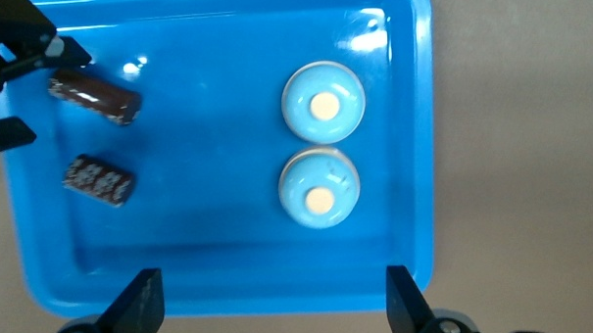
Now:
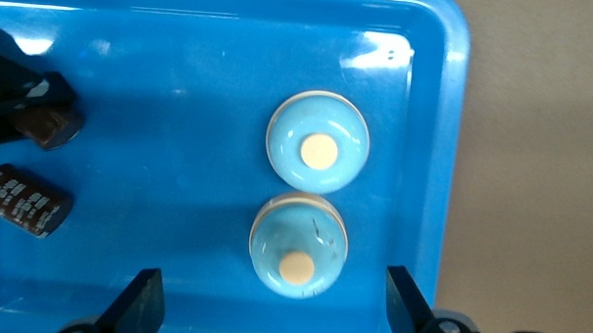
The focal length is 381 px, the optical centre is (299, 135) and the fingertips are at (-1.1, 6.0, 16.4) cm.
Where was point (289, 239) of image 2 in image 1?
[310, 180]
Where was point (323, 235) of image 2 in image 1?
[338, 173]
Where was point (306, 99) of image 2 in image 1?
[309, 69]
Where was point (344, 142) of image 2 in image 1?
[344, 98]
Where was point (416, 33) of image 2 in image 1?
[389, 5]
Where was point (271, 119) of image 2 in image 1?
[284, 90]
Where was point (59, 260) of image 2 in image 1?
[132, 225]
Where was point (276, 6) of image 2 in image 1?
out of view
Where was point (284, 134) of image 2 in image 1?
[296, 99]
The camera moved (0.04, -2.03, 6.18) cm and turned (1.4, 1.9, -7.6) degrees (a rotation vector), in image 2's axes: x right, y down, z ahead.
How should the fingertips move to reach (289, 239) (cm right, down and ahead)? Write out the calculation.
In image 1: (310, 180)
Lens distortion: small
With the camera's turn undone = (310, 180) rotated by (-1.4, -1.9, 7.6) degrees = (291, 190)
Parallax in y = 190 - 239 = -49 px
Pixels from centre = 190 - 135 = 55 px
Depth = (focal length * move down - pixels from centre * move ahead) / parallax = (381 * (-2.03) - 55 * 6.18) / (-49) = (-773.43 - 339.9) / (-49) = -1113.33 / (-49) = 22.7 cm
Right of the camera = (x - centre x) * depth / focal length = (289 - 299) * 22.7 / 381 = -0.6 cm
Down from the camera = (y - centre y) * depth / focal length = (239 - 135) * 22.7 / 381 = 6.2 cm
From the fingertips = (right, down, depth) - fingertips = (-0.6, 6.2, 22.7) - (-1.1, 6.0, 16.4) = (0.5, 0.2, 6.3) cm
Would the fingertips close on that exact spot? no
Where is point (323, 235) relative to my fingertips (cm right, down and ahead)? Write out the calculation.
In image 1: (338, 173)
Lens distortion: small
With the camera's turn undone = (338, 173) rotated by (-1.4, -1.9, 7.6) degrees = (319, 186)
Parallax in y = 186 - 235 = -49 px
Pixels from centre = 186 - 135 = 51 px
Depth = (focal length * move down - pixels from centre * move ahead) / parallax = (381 * (-2.03) - 51 * 6.18) / (-49) = (-773.43 - 315.18) / (-49) = -1088.61 / (-49) = 22.2 cm
Right of the camera = (x - centre x) * depth / focal length = (323 - 299) * 22.2 / 381 = 1.4 cm
Down from the camera = (y - centre y) * depth / focal length = (235 - 135) * 22.2 / 381 = 5.8 cm
From the fingertips = (right, down, depth) - fingertips = (1.4, 5.8, 22.2) - (-1.1, 6.0, 16.4) = (2.5, -0.2, 5.8) cm
Would the fingertips close on that exact spot? no
